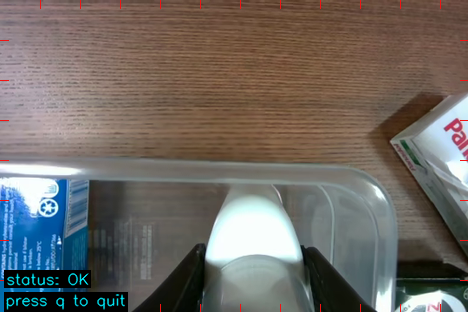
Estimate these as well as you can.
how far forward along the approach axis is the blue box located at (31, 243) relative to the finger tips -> 3.2 centimetres
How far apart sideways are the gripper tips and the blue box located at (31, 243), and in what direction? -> left 11.2 centimetres
